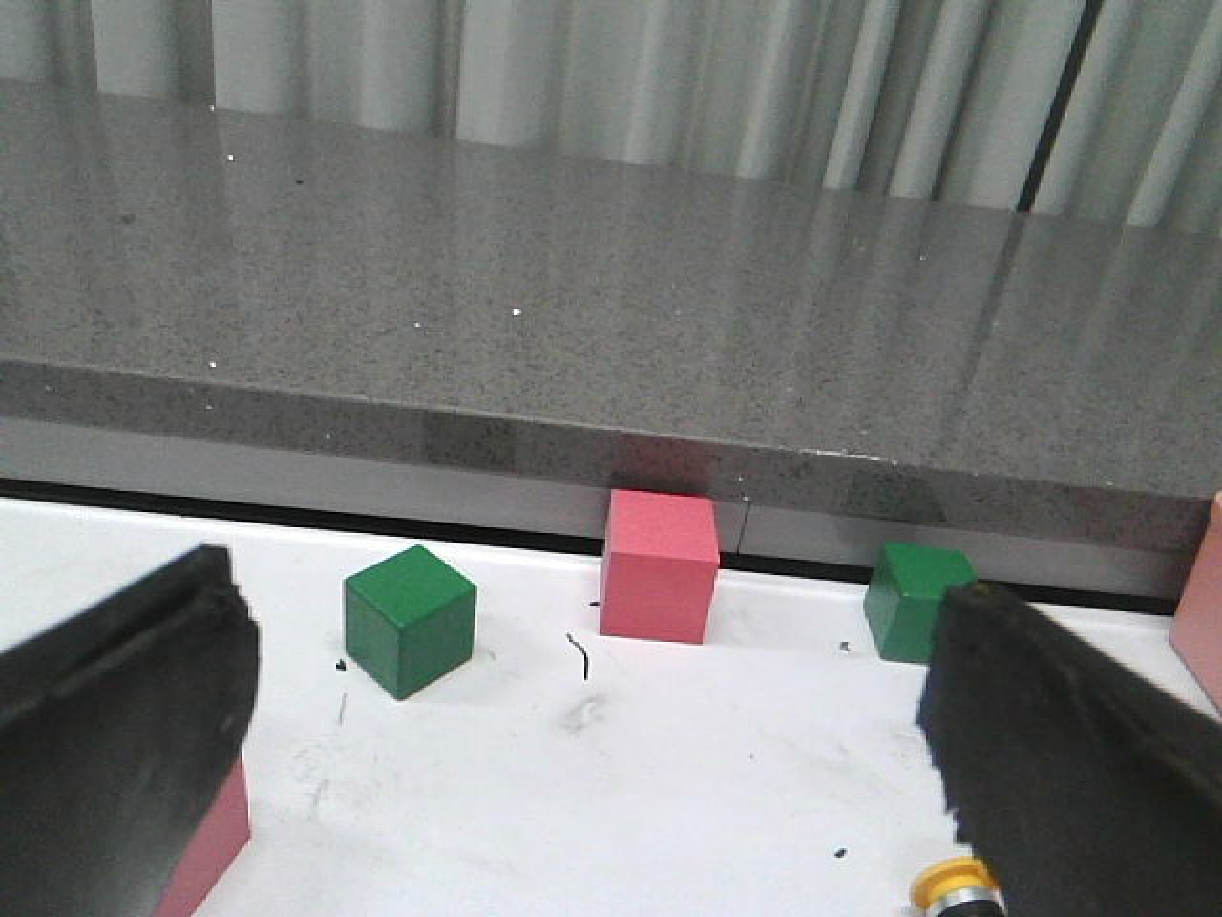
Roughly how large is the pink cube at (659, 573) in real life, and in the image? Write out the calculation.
Real size ~ 8.0 cm
Edges: (654, 639), (666, 496)
Apparent size = sqrt((666 - 654)**2 + (639 - 496)**2) = 144 px
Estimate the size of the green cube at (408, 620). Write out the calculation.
Real size ~ 7.4 cm
Edges: (348, 651), (474, 588)
Apparent size = sqrt((474 - 348)**2 + (651 - 588)**2) = 141 px
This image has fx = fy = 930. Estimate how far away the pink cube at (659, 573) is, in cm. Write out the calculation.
Distance from the camera = focal length * real size / apparent size = 930 * 8.0 / 144 = 51.7 cm
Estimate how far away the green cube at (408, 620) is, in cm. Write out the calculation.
Distance from the camera = focal length * real size / apparent size = 930 * 7.4 / 141 = 48.8 cm
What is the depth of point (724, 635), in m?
0.54
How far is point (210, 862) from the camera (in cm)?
36.7
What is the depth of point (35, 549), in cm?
53.2
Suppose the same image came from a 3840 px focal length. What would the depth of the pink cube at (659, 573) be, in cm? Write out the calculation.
Distance from the camera = focal length * real size / apparent size = 3840 * 8.0 / 144 = 213.3 cm
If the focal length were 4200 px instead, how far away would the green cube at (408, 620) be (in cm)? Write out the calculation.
Distance from the camera = focal length * real size / apparent size = 4200 * 7.4 / 141 = 220.4 cm
